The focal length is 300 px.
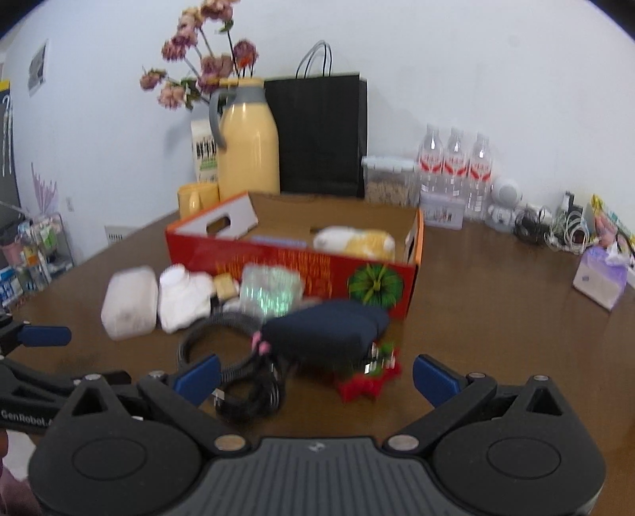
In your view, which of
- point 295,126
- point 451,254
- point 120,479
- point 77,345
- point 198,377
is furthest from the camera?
point 295,126

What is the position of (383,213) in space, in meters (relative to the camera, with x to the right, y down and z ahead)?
(0.113, -0.127, 0.492)

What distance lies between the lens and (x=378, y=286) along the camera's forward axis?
0.970 feet

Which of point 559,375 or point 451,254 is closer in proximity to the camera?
point 559,375

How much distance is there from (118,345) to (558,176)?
3.152 feet

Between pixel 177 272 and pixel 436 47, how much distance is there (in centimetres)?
74.8

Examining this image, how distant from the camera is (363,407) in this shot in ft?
0.714

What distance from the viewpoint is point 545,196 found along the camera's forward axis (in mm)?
582

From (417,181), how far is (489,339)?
1.469 ft

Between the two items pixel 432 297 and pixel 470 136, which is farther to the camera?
pixel 470 136

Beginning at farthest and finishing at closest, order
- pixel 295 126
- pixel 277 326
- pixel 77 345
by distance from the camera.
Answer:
pixel 295 126
pixel 77 345
pixel 277 326

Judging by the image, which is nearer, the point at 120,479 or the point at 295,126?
the point at 120,479

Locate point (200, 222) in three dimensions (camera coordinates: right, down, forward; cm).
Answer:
(-18.2, -9.9, 42.3)

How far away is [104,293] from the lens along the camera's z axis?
0.356m

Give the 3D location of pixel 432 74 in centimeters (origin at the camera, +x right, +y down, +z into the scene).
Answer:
(27.9, -51.8, 54.2)

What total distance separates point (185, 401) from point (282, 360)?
17.7 cm

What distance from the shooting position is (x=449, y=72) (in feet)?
1.719

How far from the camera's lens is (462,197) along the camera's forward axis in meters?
0.628

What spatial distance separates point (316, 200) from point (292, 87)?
12.79 inches

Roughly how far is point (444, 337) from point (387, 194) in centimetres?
41.0

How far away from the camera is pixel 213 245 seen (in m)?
0.345

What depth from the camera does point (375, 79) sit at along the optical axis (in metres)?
0.594

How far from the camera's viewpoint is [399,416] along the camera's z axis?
209 mm
